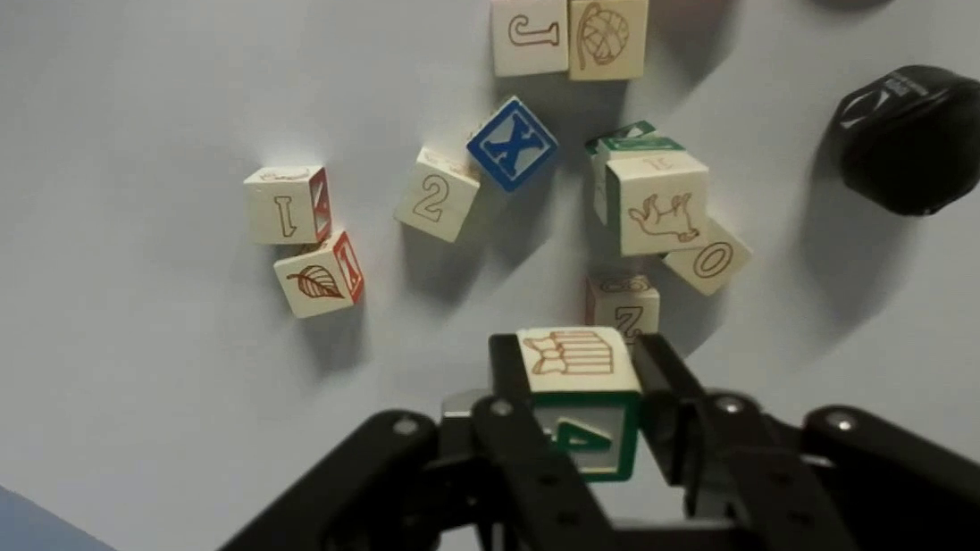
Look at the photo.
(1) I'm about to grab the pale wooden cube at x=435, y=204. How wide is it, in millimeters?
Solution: It's about 29 mm across.
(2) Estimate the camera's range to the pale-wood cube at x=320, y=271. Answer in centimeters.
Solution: Roughly 30.5 cm from the viewpoint.
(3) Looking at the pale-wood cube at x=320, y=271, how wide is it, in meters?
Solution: About 0.038 m, judging by the image.
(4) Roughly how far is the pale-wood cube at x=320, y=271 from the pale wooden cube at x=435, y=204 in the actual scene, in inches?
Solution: My estimate is 2.5 in.
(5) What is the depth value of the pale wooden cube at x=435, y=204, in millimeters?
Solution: It's about 290 mm away.
